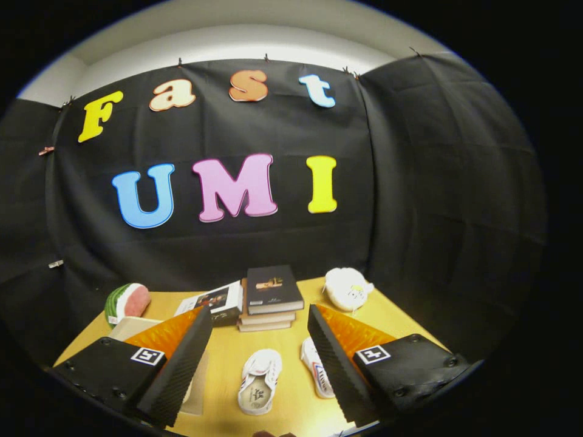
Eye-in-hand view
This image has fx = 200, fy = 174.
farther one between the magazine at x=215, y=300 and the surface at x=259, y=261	the surface at x=259, y=261
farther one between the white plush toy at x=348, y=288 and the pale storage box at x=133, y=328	the white plush toy
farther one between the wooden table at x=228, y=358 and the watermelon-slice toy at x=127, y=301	the watermelon-slice toy
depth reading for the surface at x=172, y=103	68 centimetres
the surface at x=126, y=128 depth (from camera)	62 centimetres
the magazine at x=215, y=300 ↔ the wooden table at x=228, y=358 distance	22 centimetres
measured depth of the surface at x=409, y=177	89 centimetres
